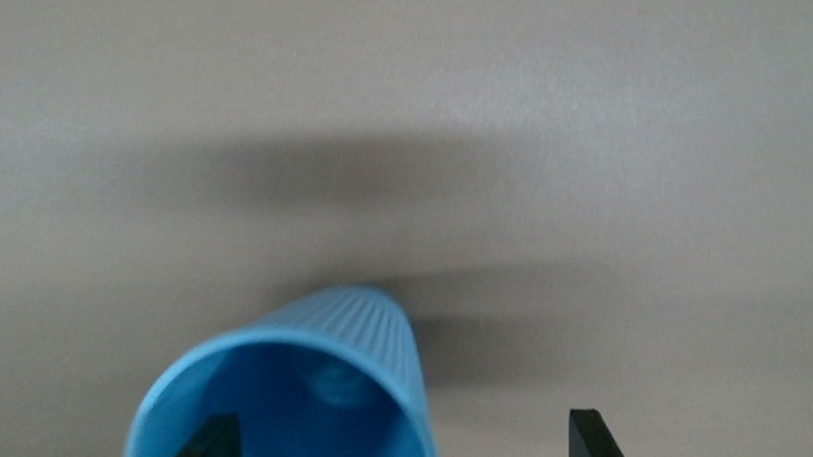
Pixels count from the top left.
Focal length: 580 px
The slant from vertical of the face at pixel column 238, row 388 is 3 degrees.
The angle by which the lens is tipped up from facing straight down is 10 degrees.
